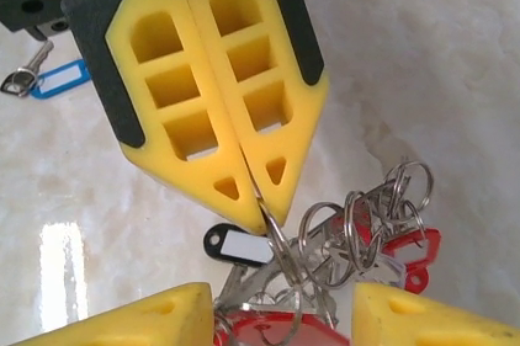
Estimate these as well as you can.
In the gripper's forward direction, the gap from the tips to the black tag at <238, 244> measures 5.9in.
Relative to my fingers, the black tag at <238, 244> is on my left.
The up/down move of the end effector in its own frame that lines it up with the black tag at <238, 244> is 4.3in down.
